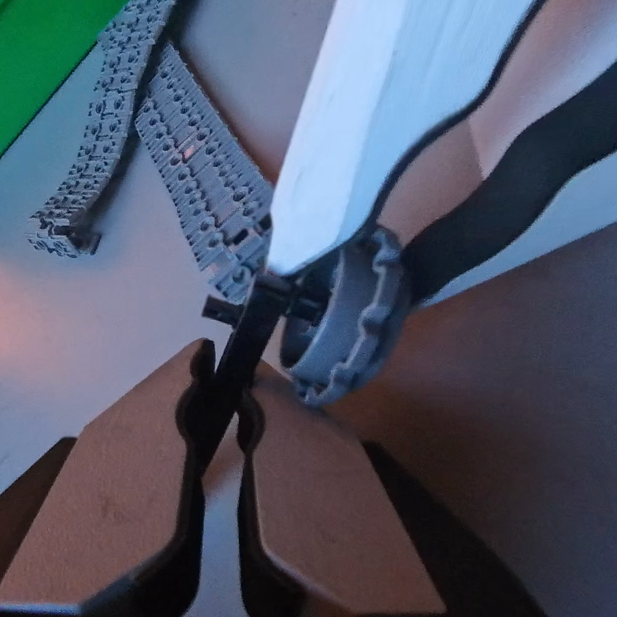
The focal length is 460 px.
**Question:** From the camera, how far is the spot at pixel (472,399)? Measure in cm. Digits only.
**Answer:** 13.4

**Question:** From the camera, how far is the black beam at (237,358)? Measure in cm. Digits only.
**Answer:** 10.9

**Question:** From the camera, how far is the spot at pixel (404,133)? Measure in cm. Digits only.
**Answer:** 8.2

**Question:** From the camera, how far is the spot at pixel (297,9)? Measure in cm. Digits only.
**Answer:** 24.2

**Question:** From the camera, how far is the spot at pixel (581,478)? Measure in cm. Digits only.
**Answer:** 11.7

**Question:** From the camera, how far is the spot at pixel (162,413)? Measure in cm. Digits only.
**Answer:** 9.6

